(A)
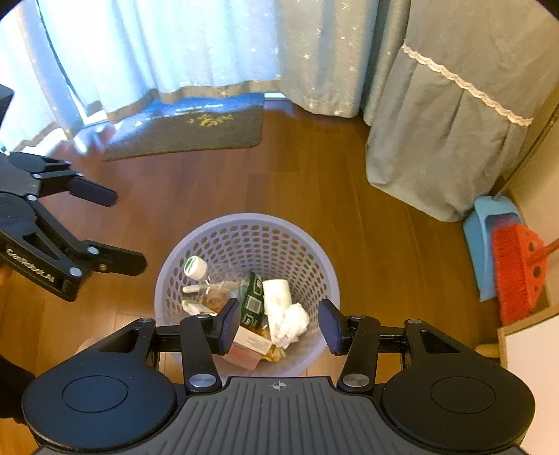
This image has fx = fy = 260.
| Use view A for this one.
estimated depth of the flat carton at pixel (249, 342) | 36.0 cm |
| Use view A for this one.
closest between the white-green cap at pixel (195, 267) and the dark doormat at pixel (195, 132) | the white-green cap |
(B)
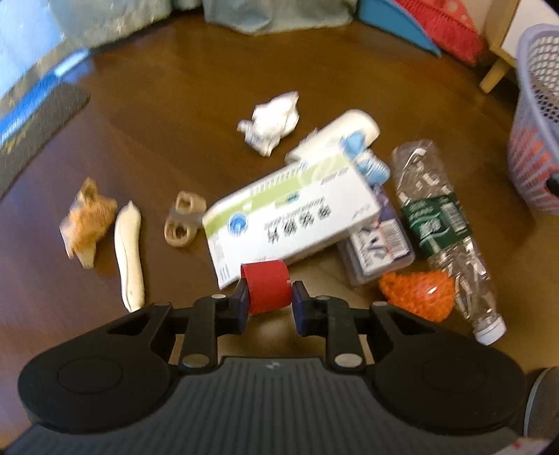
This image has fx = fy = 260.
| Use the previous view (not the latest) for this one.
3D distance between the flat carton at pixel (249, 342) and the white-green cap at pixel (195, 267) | 13.1 cm |
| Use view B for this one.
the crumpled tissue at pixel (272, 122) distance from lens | 26.2 cm |
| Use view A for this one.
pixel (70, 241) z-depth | 10.8 cm |
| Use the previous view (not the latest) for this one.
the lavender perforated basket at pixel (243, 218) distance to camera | 36.5 cm |
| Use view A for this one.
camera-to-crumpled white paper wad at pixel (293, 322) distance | 38.6 cm |
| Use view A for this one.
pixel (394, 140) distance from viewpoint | 55.9 cm |
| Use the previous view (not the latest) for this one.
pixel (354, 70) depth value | 62.6 cm |
